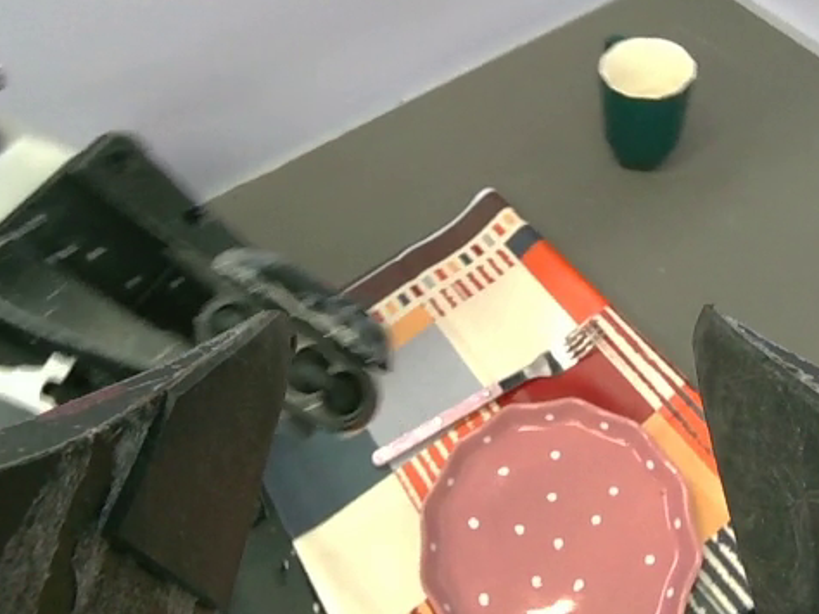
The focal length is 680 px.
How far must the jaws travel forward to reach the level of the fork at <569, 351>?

Estimated 21.1 centimetres.

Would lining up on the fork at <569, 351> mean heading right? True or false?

True.

